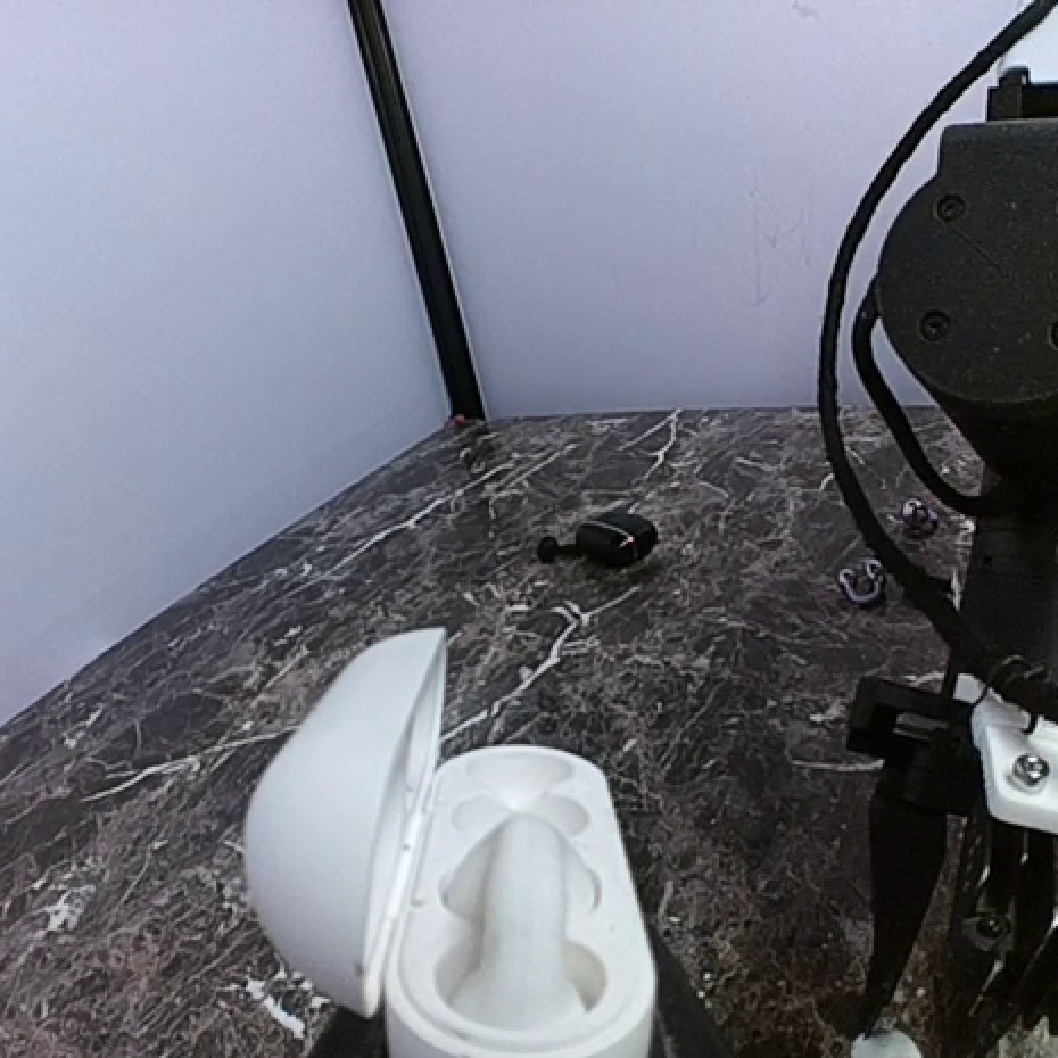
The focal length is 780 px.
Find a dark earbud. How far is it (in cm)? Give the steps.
Position in the image: (604, 540)
Opposite edges: (540, 540), (656, 540)
Apparent size = 656 − 540 = 116 px
True size ≈ 8.3 cm
Depth = focal length × true size / apparent size = 780 × 8.3 / 116 = 55.8 cm
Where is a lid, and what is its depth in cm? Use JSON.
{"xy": [340, 827], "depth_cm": 6.3}
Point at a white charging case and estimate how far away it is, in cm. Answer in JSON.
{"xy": [515, 922], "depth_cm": 6.1}
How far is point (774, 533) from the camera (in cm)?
50.0
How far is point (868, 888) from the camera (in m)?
0.243
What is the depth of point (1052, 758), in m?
0.111
